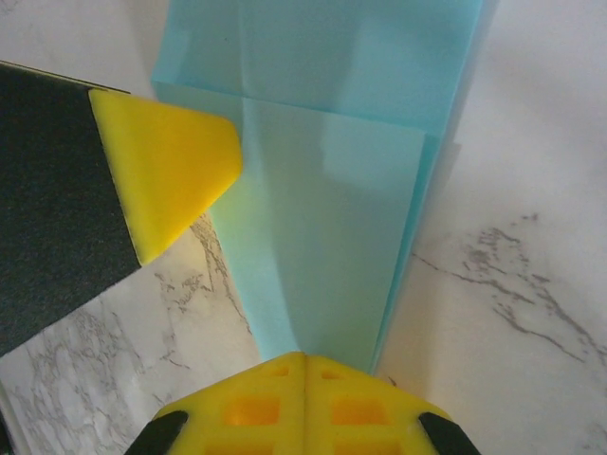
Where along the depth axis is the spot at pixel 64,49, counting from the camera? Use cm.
Approx. 17 cm.
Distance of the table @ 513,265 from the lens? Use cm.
Approx. 7 cm.
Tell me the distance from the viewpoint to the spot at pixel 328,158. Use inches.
Approx. 3 in.
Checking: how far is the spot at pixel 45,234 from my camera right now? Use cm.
Approx. 7 cm.
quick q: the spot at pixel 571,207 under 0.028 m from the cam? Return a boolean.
False
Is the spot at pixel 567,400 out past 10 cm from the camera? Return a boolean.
False
